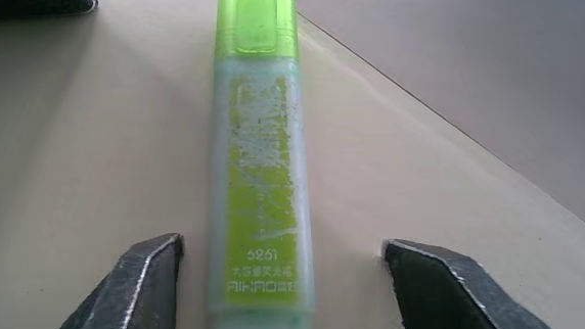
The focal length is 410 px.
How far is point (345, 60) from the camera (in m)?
0.135
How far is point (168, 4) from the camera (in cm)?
14.8
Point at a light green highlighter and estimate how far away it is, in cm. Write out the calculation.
Location: (260, 163)
Opposite edges: (212, 158), (305, 158)
Size in the image = 305 − 212 = 93 px
Real size ≈ 2.3 cm
Depth = focal length × real size / size in the image = 410 × 2.3 / 93 = 10.1 cm
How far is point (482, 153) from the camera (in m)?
0.120
